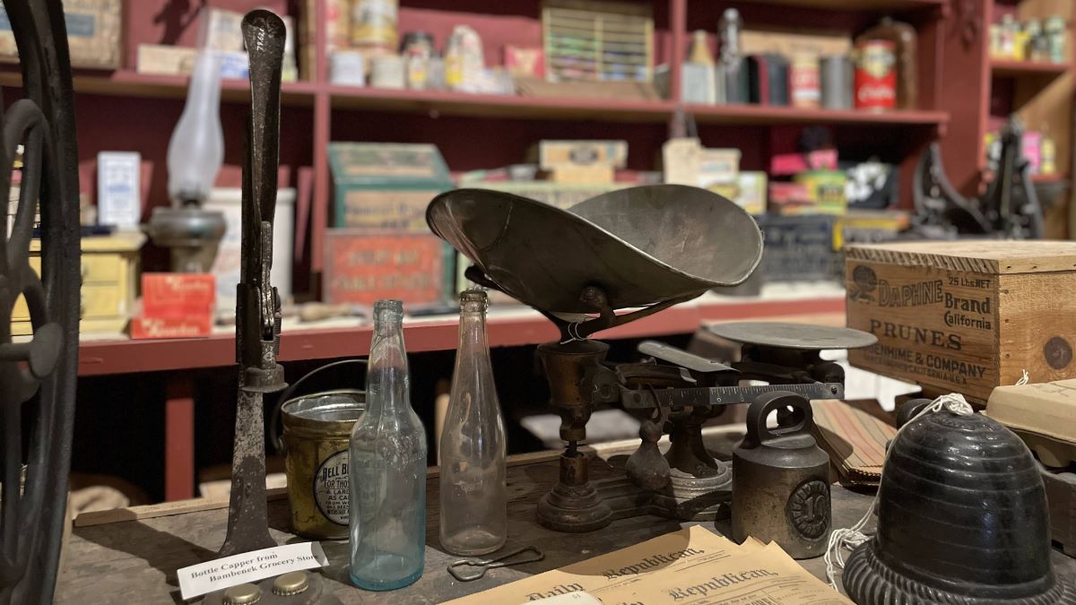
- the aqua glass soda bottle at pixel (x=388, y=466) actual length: 240 millimeters.
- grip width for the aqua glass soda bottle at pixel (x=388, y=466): 63 millimeters.
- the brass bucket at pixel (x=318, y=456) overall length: 154 millimeters.
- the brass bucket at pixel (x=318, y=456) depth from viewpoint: 982 millimeters.
